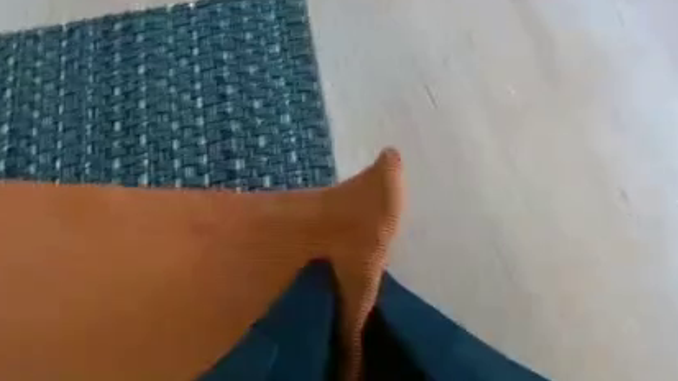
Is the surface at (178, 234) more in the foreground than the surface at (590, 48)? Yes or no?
yes
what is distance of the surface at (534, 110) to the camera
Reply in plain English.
In camera coordinates, the surface at (534, 110) has a depth of 14.3 centimeters.
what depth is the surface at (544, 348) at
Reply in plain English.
Looking through the camera, the surface at (544, 348) is about 11.9 centimeters away.
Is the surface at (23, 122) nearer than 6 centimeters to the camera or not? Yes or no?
no
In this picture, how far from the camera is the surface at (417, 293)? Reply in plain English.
The camera sees the surface at (417, 293) at a depth of 12.3 centimeters.
